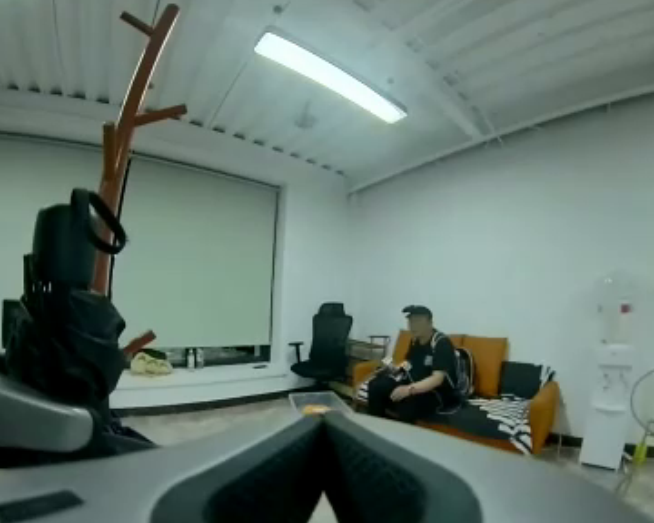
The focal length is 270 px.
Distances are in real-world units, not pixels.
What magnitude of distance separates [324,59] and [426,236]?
81.85 inches

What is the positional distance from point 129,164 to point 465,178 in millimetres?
3474

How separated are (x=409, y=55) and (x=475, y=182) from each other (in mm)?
1418

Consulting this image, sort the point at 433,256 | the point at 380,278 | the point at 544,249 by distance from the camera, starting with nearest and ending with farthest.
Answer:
the point at 544,249
the point at 433,256
the point at 380,278

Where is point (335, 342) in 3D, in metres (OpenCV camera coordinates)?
(0.099, 0.953, 3.131)

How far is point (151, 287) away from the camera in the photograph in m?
2.435

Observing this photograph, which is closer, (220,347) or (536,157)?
(536,157)

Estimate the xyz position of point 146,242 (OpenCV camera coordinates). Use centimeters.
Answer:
(-180.9, -20.7, 244.3)

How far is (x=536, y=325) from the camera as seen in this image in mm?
1923

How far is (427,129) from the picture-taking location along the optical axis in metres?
2.675

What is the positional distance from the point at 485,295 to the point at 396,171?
1.747 m

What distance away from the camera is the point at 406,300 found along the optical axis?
301.5cm

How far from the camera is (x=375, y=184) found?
3.645 m

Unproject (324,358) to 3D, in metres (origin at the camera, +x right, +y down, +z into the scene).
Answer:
(-0.030, 1.140, 3.084)

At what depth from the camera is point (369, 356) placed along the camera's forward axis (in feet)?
10.068

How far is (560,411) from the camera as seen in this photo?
5.298 feet

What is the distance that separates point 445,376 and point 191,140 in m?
3.225

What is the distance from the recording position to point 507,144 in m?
2.287

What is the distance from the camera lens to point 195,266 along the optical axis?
2751mm

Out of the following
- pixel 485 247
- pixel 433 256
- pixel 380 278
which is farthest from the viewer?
pixel 380 278

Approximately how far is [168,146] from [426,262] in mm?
2983

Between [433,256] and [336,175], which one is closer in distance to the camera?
[433,256]

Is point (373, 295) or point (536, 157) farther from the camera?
point (373, 295)
